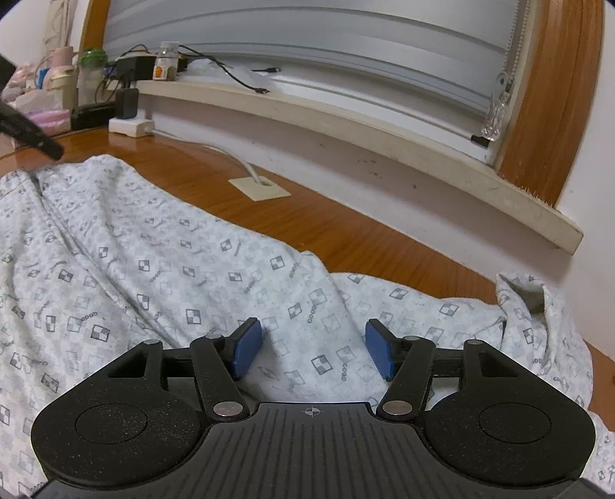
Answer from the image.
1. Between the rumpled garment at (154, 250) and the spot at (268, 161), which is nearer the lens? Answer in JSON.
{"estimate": "rumpled garment at (154, 250)"}
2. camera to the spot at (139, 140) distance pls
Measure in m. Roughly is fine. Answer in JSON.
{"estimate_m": 0.43}
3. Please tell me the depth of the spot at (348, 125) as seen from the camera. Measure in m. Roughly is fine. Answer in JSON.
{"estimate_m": 0.28}
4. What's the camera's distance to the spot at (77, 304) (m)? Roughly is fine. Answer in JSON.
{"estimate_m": 0.11}
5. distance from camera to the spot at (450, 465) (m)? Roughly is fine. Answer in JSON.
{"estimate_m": 0.04}
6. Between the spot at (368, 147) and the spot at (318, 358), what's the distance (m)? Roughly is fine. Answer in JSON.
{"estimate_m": 0.23}
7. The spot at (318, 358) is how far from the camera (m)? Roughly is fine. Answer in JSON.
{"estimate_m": 0.12}
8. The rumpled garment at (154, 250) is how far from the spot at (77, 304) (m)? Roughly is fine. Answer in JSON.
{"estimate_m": 0.07}
